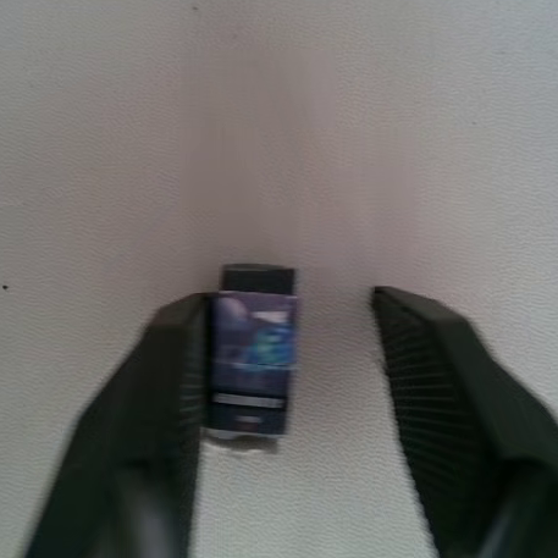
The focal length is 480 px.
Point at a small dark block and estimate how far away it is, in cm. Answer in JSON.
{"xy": [254, 343], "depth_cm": 9.0}
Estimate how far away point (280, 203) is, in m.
0.102
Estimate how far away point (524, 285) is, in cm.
10.1
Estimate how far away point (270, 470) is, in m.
0.096
